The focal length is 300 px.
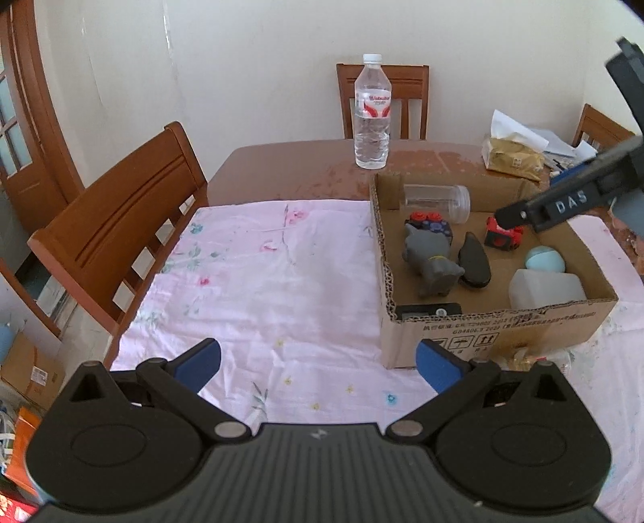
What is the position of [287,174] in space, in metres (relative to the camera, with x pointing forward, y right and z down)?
(0.545, -0.060, -0.181)

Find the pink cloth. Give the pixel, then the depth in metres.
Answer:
(262, 282), 0.338 metres

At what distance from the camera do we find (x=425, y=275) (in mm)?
267

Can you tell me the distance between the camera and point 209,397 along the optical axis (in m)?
0.237

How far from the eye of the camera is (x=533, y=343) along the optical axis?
0.717 feet

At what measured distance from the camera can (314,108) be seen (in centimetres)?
116.3

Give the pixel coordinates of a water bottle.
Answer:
(372, 113)

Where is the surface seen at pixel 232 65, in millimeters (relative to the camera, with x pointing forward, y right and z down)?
(1025, -370, -875)

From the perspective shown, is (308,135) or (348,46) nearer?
(348,46)

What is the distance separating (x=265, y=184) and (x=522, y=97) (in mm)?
1325

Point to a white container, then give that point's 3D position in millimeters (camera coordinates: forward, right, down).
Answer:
[545,288], at (229, 220, 17)

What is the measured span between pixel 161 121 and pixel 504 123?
1.430 m

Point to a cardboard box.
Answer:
[499,322]

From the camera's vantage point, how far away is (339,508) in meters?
0.038

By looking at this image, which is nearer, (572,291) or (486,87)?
(572,291)

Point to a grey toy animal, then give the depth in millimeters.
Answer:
[431,262], 265 millimeters

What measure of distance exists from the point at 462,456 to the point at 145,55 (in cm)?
160.6

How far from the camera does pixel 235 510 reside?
0.036 m

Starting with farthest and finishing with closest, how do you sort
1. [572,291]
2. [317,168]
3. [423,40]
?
[423,40], [317,168], [572,291]

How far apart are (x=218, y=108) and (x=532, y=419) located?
144.8cm

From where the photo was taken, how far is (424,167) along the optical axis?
53.5 cm

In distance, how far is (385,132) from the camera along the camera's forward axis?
0.487 metres

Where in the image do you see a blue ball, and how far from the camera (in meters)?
[545, 260], 0.273 meters
